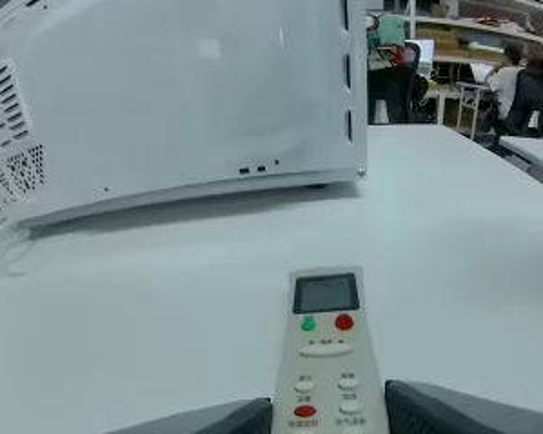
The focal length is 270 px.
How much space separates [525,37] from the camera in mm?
2161

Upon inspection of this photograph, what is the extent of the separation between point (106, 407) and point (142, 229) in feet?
0.612

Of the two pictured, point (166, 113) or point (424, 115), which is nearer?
point (166, 113)

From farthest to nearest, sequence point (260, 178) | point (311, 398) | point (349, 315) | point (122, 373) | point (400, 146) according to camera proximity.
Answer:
point (400, 146), point (260, 178), point (122, 373), point (349, 315), point (311, 398)

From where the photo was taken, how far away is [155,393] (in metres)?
0.119

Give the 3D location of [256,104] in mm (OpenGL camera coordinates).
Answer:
(-13, 91, -220)

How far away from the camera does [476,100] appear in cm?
241.0

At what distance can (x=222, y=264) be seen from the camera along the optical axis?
0.202m

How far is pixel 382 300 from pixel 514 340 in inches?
3.05

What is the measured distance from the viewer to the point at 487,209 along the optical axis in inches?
8.12

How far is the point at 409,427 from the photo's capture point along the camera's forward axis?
64mm

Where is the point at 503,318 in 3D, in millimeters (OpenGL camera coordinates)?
(127, -54, -110)

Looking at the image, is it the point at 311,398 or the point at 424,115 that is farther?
the point at 424,115

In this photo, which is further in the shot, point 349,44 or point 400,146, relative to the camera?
point 400,146

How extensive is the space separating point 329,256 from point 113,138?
218 mm

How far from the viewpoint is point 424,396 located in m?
0.067

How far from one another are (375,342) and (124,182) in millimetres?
266

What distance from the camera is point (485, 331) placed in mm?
106

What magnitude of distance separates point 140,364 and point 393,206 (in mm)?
230

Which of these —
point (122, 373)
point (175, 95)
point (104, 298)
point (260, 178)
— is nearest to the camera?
point (122, 373)

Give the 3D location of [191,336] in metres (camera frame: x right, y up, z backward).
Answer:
(-0.048, -0.067, -0.147)

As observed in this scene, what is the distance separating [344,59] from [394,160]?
18.2cm

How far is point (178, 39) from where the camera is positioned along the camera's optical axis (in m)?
0.192
